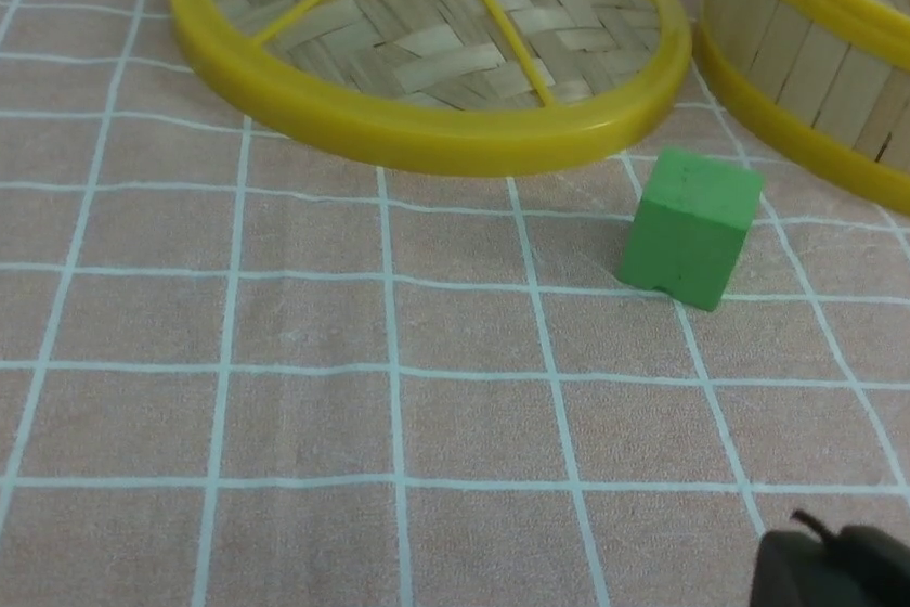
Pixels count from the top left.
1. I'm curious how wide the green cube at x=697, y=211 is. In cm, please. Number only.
3
